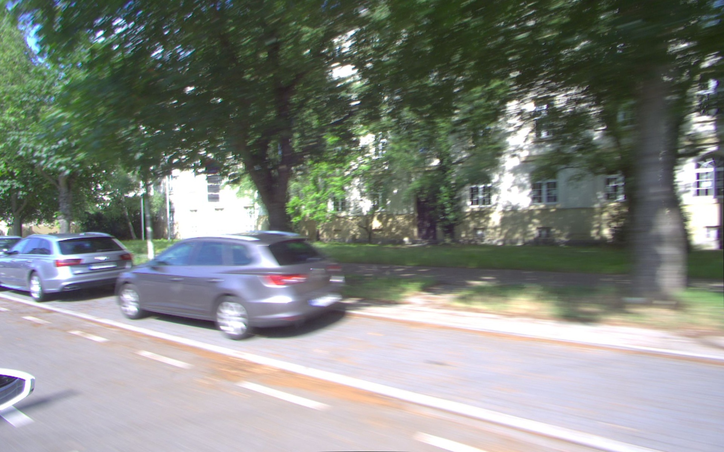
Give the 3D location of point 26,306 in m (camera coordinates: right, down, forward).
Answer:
(-7.05, 1.49, 7.77)

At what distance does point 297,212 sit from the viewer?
2900cm

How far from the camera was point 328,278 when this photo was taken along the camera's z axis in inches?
216

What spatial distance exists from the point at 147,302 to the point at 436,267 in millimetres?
8149

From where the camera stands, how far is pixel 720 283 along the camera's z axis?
7.85m

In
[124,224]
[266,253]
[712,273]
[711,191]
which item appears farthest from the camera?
[124,224]

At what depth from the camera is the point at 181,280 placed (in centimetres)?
570

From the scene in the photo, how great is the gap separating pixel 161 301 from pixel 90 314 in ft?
6.85

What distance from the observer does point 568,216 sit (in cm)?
2251

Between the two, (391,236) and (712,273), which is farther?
(391,236)

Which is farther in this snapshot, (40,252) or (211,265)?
(40,252)

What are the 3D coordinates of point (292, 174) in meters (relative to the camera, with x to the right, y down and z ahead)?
(-2.17, -1.73, 11.51)

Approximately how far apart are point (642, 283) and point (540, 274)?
148 inches

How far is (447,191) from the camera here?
22.8 m

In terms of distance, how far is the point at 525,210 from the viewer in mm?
23806

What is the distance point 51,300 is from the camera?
8.35 metres

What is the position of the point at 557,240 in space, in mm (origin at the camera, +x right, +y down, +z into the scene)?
(12036, 464, 22876)

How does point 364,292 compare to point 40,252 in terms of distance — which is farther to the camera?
point 40,252

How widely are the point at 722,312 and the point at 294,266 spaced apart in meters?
6.15

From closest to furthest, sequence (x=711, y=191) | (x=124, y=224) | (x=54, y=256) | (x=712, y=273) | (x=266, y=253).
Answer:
(x=266, y=253), (x=54, y=256), (x=712, y=273), (x=711, y=191), (x=124, y=224)

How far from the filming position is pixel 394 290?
7.76 meters

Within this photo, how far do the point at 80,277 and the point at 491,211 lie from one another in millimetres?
22646

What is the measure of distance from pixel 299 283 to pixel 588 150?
9978 mm
